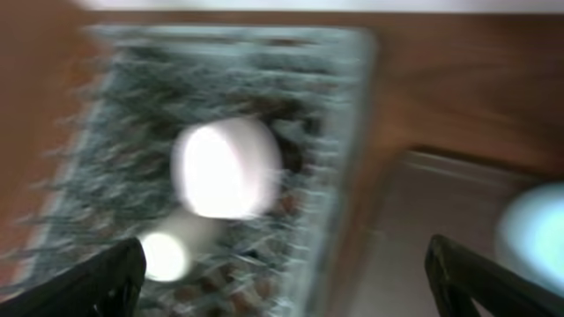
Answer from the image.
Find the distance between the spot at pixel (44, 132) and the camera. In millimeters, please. That's 633 millimeters.
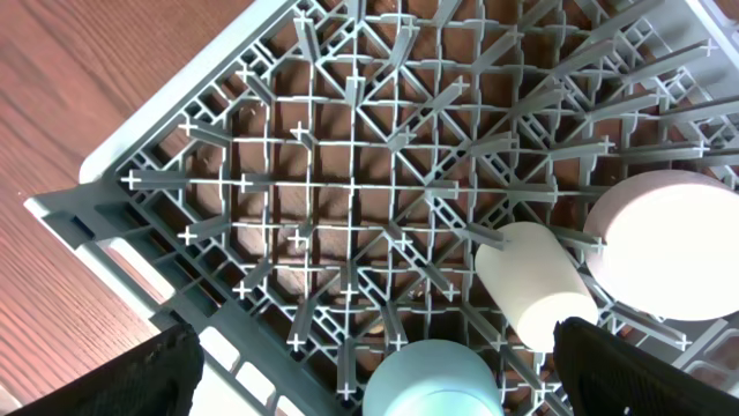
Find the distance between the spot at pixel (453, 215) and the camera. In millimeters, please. That's 349 millimeters.
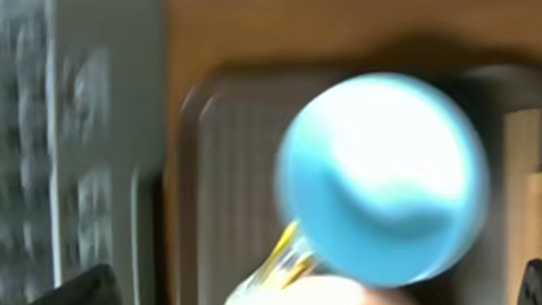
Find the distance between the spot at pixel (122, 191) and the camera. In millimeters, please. That's 405 millimeters.
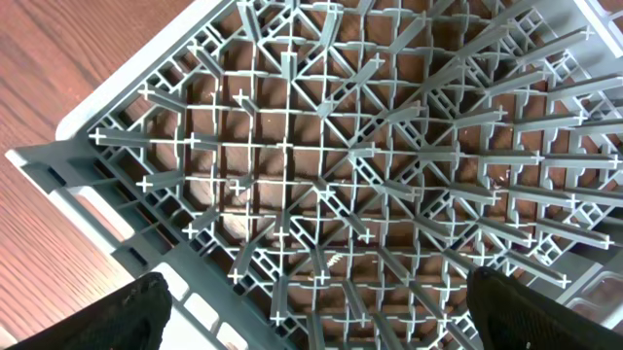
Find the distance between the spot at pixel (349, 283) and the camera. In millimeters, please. That's 289 millimeters.
